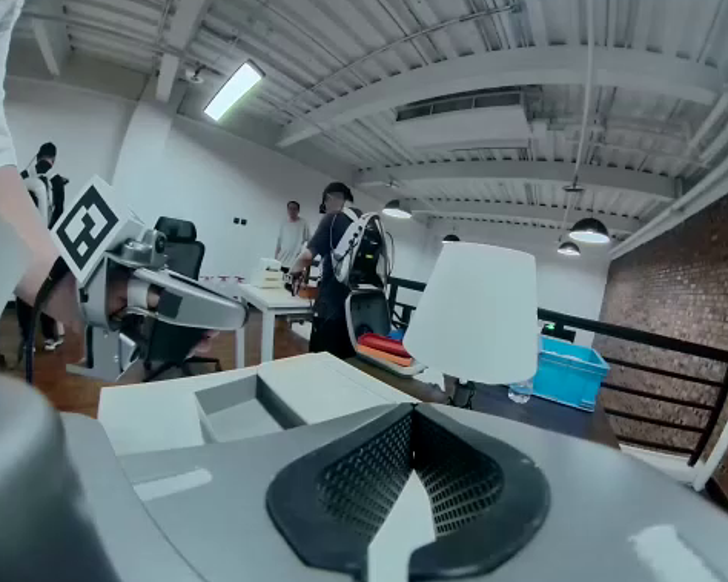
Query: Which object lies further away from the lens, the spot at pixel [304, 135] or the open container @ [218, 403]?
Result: the spot at pixel [304, 135]
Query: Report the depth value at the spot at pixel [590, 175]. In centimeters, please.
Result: roughly 197 centimeters
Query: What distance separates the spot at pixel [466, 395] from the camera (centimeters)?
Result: roughly 35 centimeters
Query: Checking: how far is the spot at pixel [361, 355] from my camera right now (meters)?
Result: roughly 0.74 meters
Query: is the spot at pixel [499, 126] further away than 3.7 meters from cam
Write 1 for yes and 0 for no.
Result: 0
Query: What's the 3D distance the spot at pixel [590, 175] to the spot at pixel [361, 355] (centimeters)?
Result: roughly 362 centimeters
